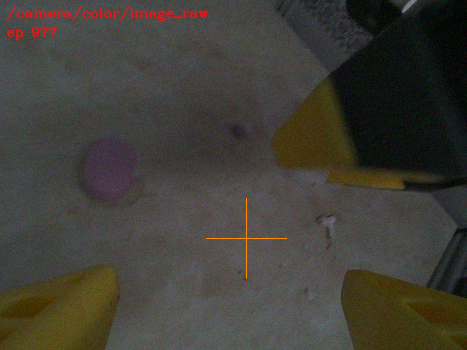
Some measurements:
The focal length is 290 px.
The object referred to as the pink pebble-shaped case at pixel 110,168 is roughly 6.0 cm long.
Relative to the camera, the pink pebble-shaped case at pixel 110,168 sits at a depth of 24.7 cm.
